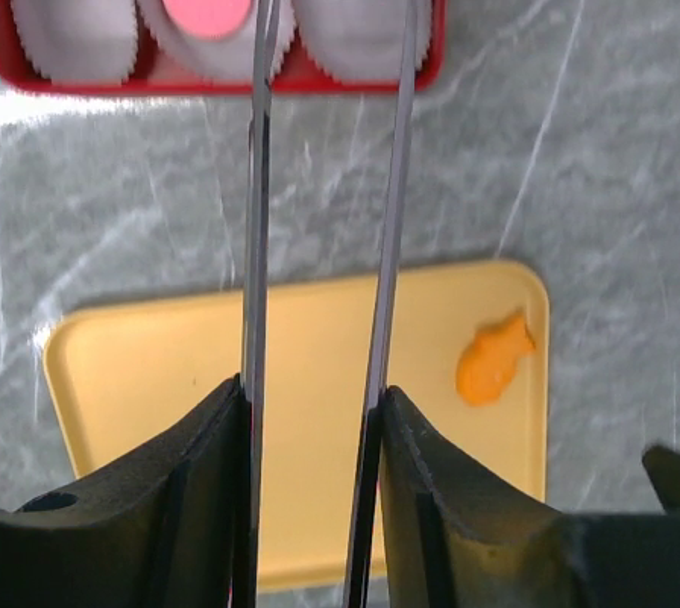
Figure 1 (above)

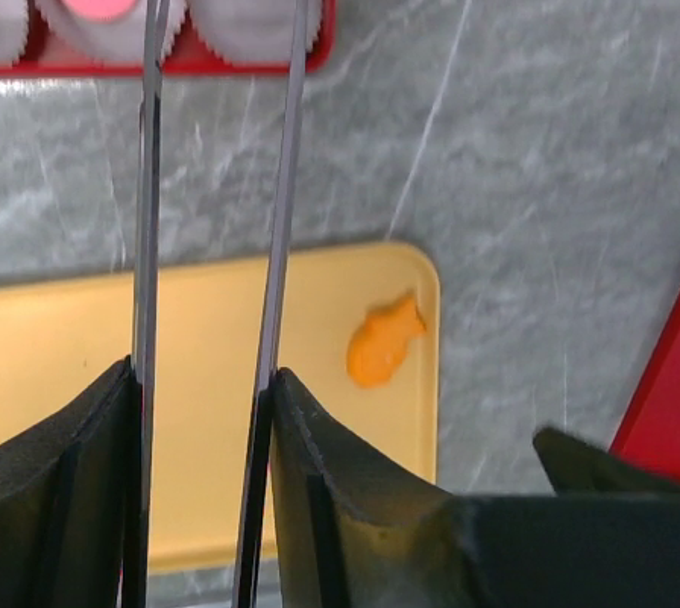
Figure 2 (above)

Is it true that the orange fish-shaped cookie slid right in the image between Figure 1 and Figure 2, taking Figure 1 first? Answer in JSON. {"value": "no"}
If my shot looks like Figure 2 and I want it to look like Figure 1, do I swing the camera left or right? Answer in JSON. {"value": "left"}
